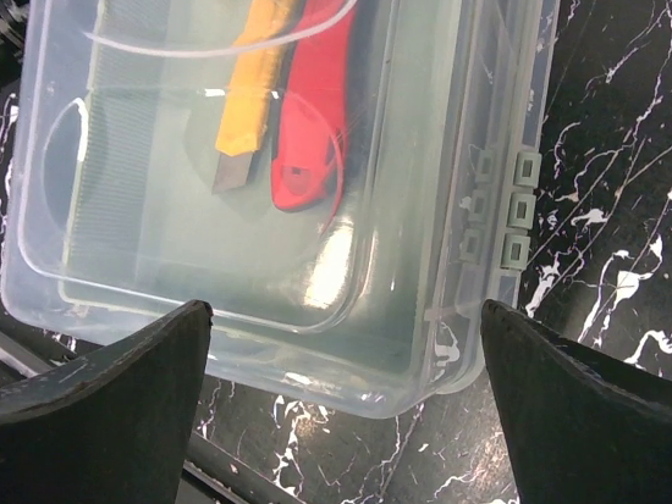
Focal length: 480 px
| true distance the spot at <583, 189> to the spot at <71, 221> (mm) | 303 |
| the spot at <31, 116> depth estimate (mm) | 214 |
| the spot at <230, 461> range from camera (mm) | 415 |
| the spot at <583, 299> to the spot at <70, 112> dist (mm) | 315 |
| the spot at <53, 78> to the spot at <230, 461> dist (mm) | 328 |
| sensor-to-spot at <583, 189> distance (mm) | 313 |
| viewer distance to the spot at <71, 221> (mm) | 226 |
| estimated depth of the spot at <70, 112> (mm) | 224 |
